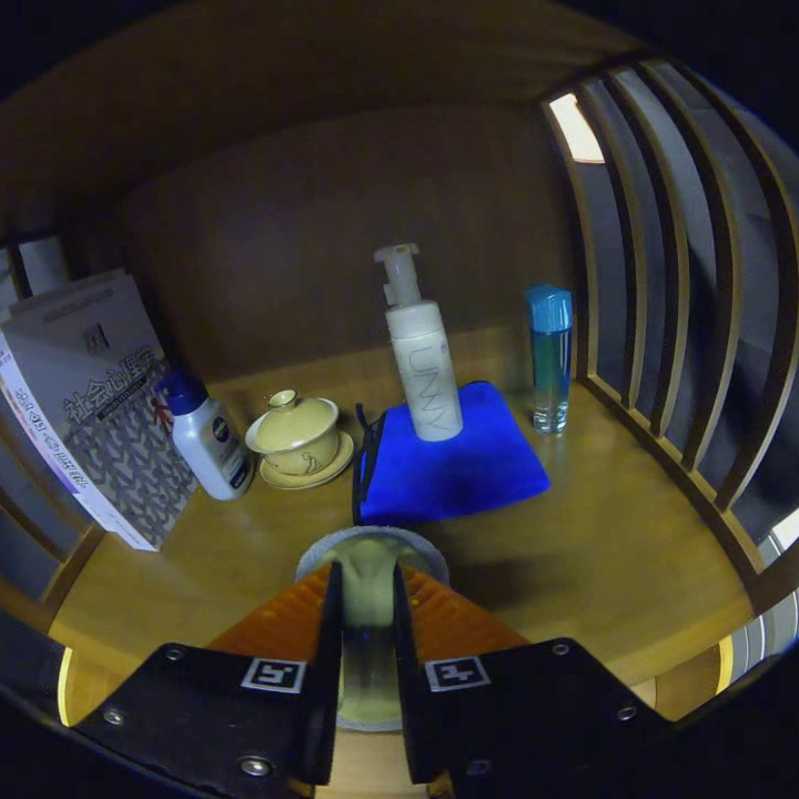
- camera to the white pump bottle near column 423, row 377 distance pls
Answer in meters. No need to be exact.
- 0.28 m
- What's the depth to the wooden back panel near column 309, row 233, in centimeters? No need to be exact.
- 29 cm
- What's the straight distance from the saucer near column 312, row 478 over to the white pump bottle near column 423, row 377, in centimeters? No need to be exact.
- 13 cm
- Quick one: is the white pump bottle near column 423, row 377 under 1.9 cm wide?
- no
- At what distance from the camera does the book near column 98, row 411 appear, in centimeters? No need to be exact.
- 23 cm
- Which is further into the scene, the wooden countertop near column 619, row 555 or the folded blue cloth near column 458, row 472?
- the folded blue cloth
